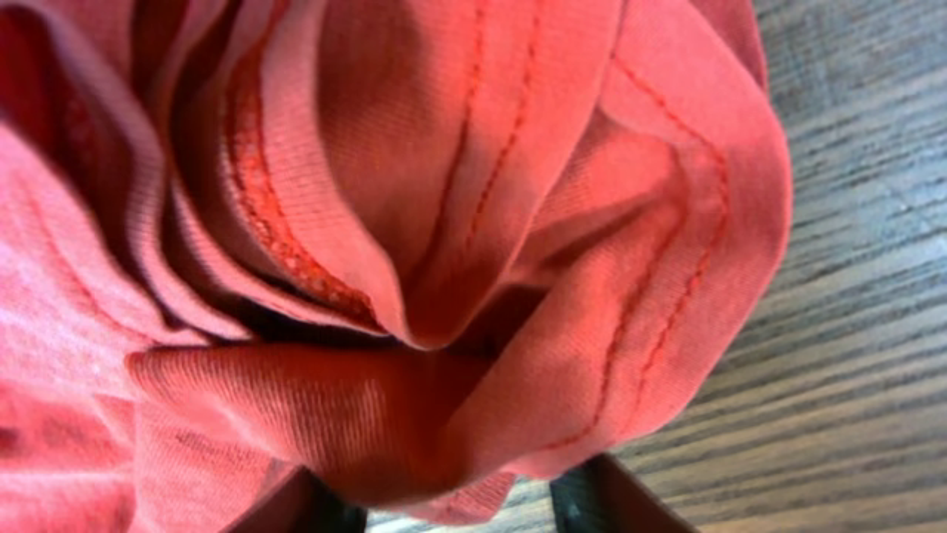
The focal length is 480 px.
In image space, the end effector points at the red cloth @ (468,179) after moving up.
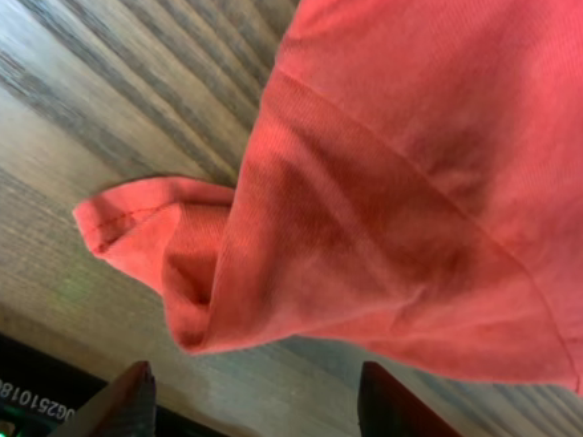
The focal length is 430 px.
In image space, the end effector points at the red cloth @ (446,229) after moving up.
